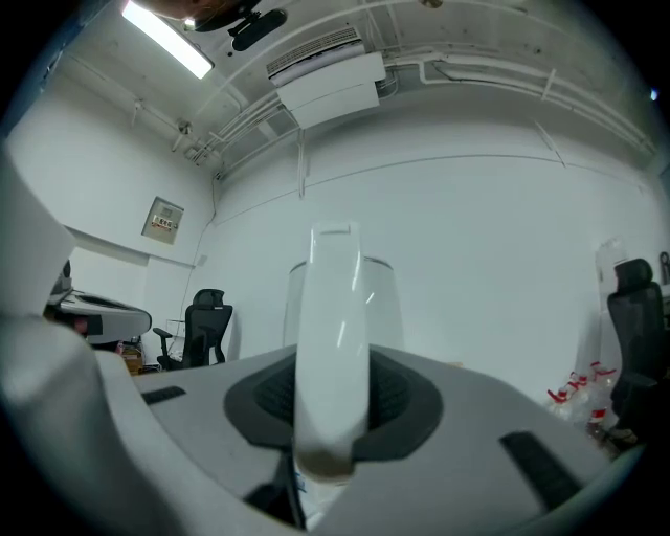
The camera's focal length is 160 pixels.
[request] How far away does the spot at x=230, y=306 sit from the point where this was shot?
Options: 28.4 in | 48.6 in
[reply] 48.6 in
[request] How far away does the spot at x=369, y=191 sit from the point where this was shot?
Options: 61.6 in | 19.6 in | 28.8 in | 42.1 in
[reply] 42.1 in
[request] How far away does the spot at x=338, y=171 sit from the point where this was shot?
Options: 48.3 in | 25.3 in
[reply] 48.3 in
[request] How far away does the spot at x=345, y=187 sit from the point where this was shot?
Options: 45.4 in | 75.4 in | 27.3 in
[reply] 45.4 in
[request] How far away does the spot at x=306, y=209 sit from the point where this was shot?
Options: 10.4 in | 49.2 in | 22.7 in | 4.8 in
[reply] 49.2 in
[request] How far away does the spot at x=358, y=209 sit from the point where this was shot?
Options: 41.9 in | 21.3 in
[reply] 41.9 in
